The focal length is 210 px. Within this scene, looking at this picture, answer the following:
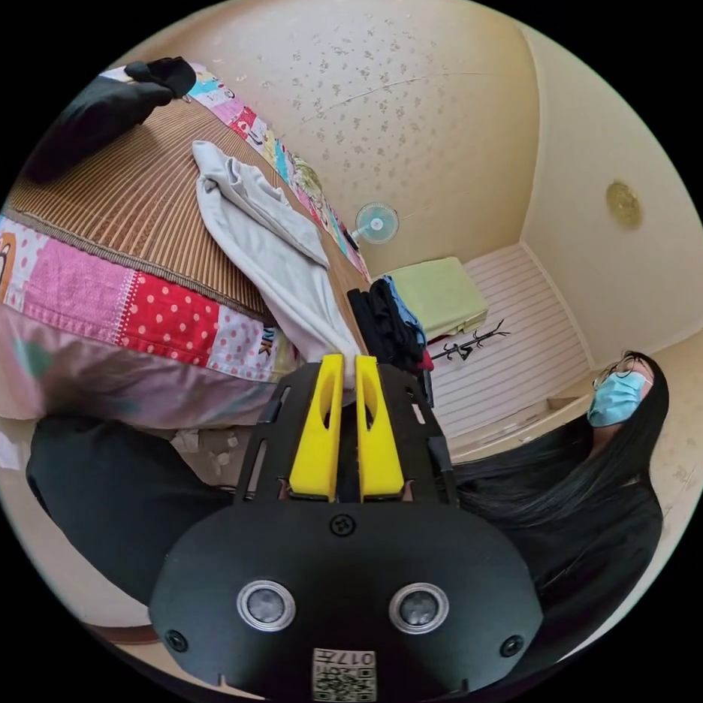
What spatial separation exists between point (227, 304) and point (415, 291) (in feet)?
9.642

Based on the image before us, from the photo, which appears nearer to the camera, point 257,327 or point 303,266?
point 257,327

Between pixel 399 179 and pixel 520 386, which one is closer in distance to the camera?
pixel 399 179

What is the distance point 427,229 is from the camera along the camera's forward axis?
2379 mm

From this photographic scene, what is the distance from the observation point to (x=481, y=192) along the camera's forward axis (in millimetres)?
1863

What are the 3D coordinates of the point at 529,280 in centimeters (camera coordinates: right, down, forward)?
(291.9, -119.6, 264.5)

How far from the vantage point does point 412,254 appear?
2.762m

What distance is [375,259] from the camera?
8.881 feet

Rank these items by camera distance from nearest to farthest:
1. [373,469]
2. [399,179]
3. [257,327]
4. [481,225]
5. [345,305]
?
[373,469]
[257,327]
[345,305]
[399,179]
[481,225]

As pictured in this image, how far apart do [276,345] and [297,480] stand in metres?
0.344

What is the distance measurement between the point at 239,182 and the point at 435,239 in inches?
112.81

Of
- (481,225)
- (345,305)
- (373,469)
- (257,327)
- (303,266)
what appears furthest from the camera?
(481,225)

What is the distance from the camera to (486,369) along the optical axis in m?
2.823

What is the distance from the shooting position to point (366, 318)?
968 mm

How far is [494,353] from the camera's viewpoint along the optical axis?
2801mm

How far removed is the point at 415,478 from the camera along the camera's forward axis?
0.203 feet

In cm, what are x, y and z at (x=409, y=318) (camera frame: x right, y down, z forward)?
(26.6, -15.4, 94.7)

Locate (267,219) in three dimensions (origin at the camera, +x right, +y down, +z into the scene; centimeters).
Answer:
(-22.0, -34.7, 47.2)

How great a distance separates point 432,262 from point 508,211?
1426mm

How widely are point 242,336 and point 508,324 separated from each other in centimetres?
357.7

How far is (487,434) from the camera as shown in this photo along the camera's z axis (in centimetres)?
256.3

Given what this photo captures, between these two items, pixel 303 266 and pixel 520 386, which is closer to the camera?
pixel 303 266

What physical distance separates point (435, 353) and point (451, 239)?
1689 millimetres
